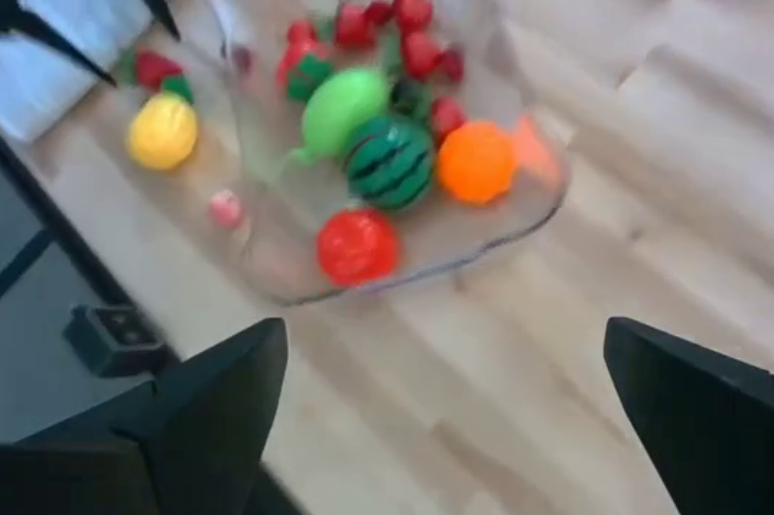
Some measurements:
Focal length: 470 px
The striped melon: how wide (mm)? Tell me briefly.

For the striped melon, the width is 56 mm.

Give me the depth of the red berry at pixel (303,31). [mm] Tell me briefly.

From the viewpoint of this photo, the red berry at pixel (303,31) is 363 mm away.

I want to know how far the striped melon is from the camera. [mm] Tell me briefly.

The distance from the camera to the striped melon is 286 mm.

